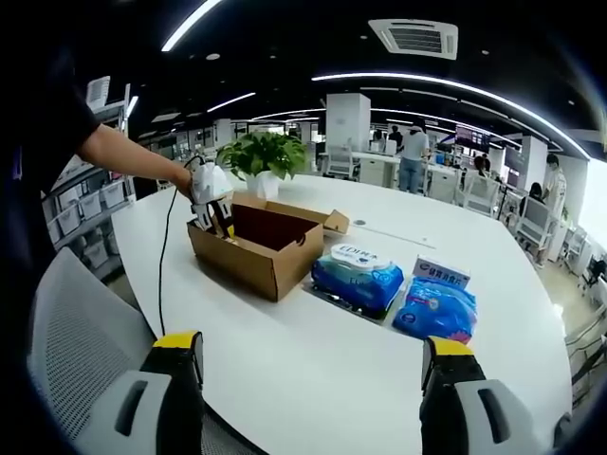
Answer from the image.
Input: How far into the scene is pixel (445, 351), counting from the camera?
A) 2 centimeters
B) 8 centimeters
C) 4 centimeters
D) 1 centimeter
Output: B
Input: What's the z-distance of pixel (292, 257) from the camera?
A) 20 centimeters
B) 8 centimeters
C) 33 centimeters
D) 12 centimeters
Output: C
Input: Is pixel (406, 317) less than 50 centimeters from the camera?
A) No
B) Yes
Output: B
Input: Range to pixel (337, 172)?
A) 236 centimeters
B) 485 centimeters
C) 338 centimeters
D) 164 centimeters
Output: C
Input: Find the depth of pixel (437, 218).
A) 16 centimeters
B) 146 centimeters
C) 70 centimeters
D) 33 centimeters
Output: C
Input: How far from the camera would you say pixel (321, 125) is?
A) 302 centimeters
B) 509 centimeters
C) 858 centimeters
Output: B
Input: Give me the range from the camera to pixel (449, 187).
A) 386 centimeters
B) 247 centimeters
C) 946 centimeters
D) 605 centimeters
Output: B
